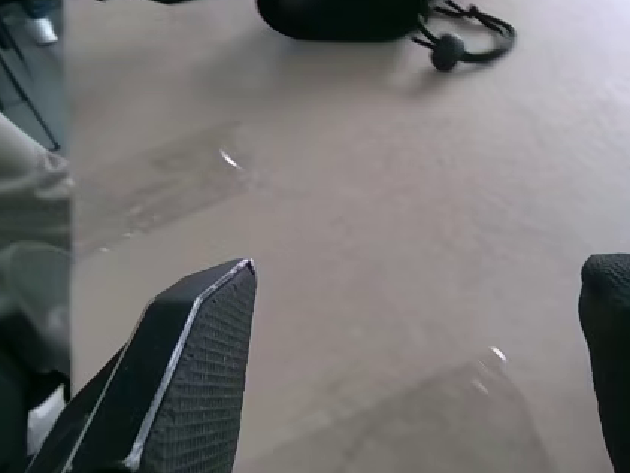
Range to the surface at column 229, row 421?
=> 83 mm
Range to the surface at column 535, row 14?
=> 301 mm
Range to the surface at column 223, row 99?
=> 292 mm
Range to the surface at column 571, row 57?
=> 260 mm
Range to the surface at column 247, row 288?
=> 102 mm
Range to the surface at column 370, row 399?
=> 150 mm
